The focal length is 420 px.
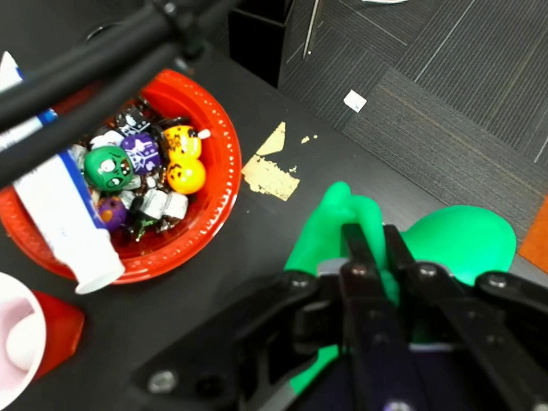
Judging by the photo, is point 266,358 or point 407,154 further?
point 407,154

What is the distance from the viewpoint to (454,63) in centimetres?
134.2

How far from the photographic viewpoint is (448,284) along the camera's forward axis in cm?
11.8

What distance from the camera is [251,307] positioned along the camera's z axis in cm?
10.9

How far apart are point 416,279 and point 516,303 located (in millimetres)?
26

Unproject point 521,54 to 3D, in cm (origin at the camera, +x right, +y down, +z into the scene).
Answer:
(83.3, -50.9, 137.8)

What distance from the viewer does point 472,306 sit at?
10.0 cm

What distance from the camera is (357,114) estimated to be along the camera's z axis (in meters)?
1.269

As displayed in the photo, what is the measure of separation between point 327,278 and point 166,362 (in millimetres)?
58

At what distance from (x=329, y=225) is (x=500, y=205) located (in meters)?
1.228

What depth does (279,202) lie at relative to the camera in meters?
0.371

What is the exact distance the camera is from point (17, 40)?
395 mm

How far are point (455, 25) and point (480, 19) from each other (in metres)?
0.100

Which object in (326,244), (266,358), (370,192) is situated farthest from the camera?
(370,192)

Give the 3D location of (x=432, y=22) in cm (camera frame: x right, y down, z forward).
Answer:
(52.8, -61.0, 137.5)

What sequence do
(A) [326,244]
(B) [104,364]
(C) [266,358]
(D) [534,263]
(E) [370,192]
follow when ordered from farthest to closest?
(D) [534,263]
(E) [370,192]
(B) [104,364]
(A) [326,244]
(C) [266,358]

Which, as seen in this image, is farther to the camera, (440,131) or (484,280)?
(440,131)

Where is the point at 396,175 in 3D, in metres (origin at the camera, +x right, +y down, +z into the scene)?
(0.115, -0.028, 0.388)

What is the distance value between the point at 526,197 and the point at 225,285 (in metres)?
1.199

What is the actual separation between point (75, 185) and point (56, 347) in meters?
0.102

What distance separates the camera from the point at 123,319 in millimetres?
335

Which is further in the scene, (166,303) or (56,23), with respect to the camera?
(56,23)

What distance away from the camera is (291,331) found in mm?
120
